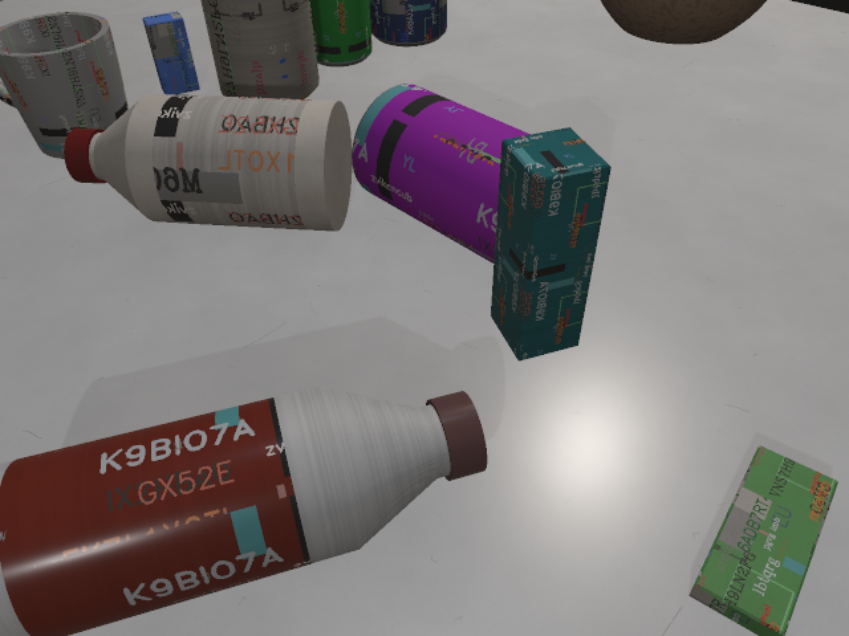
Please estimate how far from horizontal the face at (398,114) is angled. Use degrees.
27°

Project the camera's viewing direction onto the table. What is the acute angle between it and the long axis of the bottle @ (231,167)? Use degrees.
83°

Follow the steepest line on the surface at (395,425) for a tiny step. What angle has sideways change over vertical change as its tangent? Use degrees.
62°

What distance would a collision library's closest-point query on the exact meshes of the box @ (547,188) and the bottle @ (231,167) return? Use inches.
3.8 in

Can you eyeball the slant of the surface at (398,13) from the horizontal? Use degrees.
90°

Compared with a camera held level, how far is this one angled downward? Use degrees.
42°

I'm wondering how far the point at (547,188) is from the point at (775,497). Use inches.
5.5 in

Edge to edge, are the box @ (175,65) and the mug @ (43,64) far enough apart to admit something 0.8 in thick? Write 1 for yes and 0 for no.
1

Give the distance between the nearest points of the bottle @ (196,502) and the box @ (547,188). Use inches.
2.2 in

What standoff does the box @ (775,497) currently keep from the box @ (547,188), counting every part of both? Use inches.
3.4 in

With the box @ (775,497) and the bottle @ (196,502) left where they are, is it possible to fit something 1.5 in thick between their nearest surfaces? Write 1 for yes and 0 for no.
1

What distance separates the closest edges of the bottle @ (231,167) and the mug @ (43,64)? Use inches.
1.9 in

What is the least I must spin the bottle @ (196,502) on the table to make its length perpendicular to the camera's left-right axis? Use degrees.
73°

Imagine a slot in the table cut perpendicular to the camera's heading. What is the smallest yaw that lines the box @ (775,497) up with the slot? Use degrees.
54°

